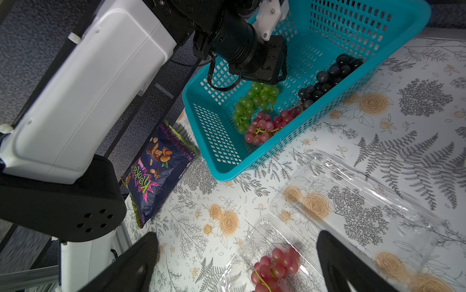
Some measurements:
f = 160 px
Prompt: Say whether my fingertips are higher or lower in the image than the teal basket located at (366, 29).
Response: In the image, the fingertips appear lower than the teal basket located at (366, 29).

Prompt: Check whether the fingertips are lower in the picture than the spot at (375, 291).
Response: No.

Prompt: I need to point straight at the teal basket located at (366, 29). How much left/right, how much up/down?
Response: Roughly 8.6 in right and 5.1 in up.

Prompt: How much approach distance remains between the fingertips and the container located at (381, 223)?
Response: About 4.0 in, forward only.

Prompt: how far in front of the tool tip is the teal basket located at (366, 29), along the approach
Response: Still 10.5 in.

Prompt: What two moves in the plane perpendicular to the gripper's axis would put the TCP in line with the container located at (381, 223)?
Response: It's 8.1 in right and 4.2 in down in the gripper's frame.

